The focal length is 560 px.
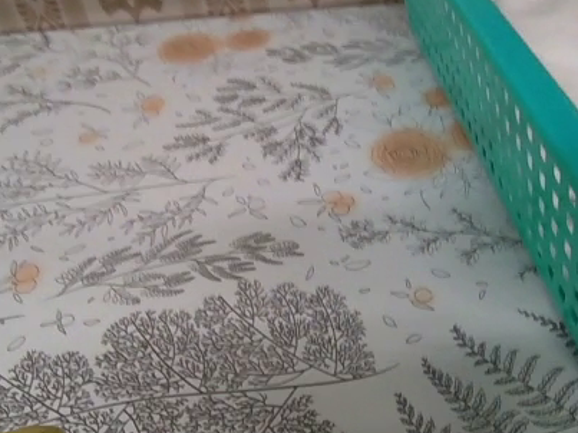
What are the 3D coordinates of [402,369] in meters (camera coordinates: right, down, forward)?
(0.043, 0.058, 0.207)

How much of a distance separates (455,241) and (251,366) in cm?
10.6

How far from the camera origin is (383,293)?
0.232 m

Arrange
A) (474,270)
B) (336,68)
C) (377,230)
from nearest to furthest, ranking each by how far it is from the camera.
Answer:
1. (474,270)
2. (377,230)
3. (336,68)

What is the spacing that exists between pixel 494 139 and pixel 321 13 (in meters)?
0.219

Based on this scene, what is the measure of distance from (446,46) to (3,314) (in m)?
0.236

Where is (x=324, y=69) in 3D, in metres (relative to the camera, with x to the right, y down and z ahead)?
(0.023, -0.093, 0.357)

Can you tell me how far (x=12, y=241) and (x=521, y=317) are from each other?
0.761ft

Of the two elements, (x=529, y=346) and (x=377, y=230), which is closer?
(x=529, y=346)

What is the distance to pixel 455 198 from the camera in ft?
0.877

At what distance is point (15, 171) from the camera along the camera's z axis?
312 millimetres

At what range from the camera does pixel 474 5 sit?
0.180 m

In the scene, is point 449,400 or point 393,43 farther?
point 393,43

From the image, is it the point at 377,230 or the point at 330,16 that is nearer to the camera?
the point at 377,230

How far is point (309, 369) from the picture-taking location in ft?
0.693

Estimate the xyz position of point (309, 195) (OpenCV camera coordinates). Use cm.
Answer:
(1.1, -1.0, 27.8)

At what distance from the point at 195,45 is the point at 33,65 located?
107 millimetres

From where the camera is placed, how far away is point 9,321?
0.242 m

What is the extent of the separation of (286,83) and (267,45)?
4.9 cm

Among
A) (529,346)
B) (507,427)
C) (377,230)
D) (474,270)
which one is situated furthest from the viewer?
(377,230)

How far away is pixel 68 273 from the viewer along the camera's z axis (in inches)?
10.12

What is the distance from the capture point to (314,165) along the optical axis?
294mm

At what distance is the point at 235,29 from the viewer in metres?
0.403
